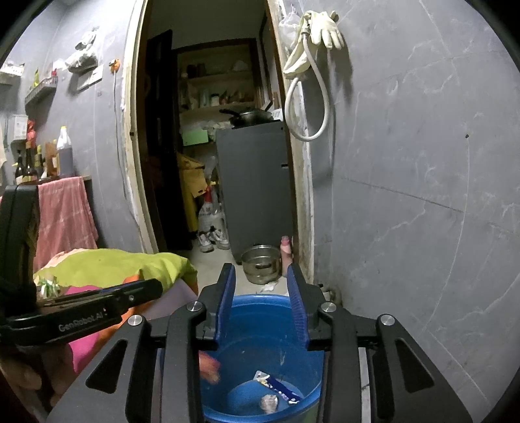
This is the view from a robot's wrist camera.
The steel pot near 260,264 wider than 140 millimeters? yes
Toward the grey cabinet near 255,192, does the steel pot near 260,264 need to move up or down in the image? up
